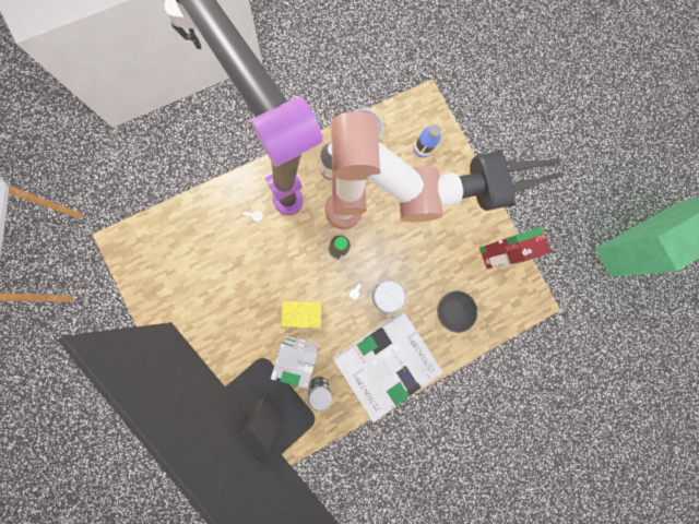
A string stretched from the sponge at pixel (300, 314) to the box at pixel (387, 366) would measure 24.9 centimetres.
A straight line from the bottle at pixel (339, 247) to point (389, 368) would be 32.1 centimetres long.
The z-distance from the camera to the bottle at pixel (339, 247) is 90.6 centimetres.
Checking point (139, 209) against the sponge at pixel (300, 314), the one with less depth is the sponge at pixel (300, 314).
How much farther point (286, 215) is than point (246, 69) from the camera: 54.1 centimetres.
